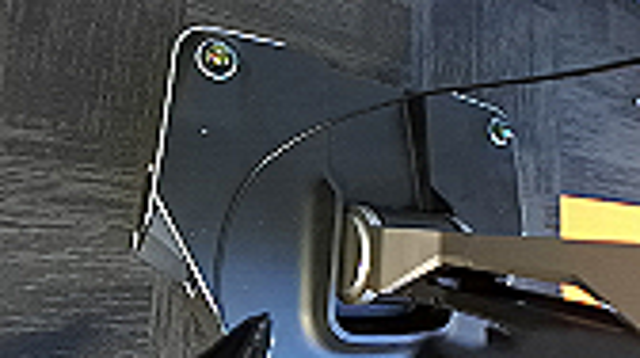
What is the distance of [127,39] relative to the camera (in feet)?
2.246

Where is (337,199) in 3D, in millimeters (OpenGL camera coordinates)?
(29, -15, -463)

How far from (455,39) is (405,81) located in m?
0.253

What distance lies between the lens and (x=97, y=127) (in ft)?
2.159

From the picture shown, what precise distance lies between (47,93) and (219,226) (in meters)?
0.484

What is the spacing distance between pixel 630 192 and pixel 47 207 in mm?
1892

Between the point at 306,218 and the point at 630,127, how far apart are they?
5.270 feet

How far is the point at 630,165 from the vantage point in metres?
1.361

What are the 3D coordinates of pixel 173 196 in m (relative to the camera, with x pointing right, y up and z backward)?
(-0.170, -0.009, -0.409)

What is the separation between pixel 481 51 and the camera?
109.4 cm

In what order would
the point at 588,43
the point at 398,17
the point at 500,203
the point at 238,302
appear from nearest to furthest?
the point at 238,302
the point at 500,203
the point at 398,17
the point at 588,43

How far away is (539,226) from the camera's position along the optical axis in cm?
112.0

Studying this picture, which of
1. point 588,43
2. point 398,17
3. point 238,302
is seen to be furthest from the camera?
point 588,43

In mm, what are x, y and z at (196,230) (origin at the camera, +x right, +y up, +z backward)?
(-143, -50, -411)

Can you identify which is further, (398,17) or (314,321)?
(398,17)

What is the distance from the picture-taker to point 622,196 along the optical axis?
1326 millimetres

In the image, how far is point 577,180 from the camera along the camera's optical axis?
121.8 cm

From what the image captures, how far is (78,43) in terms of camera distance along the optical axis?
0.650m

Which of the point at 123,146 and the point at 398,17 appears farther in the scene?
the point at 398,17

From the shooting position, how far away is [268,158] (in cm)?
45.9

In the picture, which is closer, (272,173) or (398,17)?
(272,173)

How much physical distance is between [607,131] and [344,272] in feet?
4.717

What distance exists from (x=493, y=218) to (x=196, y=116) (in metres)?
0.537
